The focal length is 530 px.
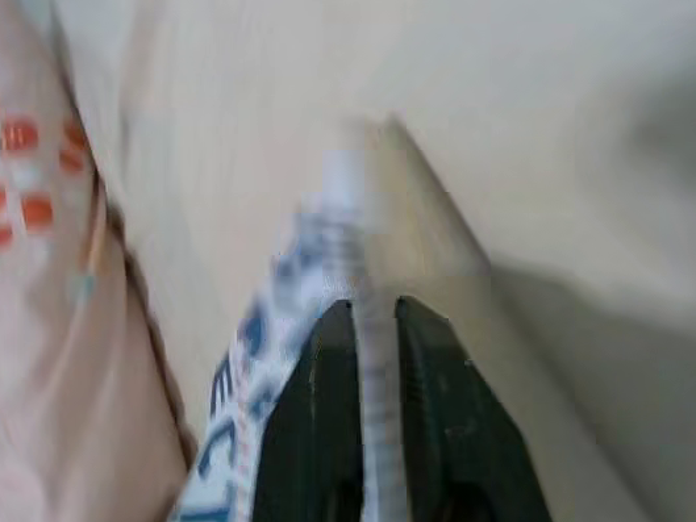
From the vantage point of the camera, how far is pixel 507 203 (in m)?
0.119

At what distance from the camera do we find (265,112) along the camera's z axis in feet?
0.655

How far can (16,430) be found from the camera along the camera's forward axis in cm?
33.1

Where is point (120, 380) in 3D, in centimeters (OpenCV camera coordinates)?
(-16.6, 8.7, 38.3)

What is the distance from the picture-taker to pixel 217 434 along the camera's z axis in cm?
19.7

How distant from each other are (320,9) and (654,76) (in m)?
0.103

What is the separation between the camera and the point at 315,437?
7.2 cm

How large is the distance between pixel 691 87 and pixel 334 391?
0.072 metres

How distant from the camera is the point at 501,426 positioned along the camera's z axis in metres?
0.076

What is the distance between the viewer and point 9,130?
483mm

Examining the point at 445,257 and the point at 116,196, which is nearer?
the point at 445,257

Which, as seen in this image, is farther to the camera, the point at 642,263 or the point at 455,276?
the point at 455,276

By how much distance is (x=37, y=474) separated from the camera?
0.319m

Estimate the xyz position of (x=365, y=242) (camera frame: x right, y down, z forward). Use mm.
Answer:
(4, -4, 120)

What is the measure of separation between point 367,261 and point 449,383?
44mm

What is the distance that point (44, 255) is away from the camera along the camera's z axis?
0.417m

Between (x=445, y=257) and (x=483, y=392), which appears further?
(x=445, y=257)

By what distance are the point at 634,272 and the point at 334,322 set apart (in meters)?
0.055

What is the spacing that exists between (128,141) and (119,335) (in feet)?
0.494

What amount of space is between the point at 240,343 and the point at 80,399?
0.810ft

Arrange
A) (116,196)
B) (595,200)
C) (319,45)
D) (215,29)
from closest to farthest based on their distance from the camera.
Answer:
(595,200) < (319,45) < (215,29) < (116,196)

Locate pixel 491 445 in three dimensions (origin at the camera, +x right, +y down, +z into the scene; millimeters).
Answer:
(19, 25, 73)

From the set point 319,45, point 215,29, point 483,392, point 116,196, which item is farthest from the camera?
point 116,196
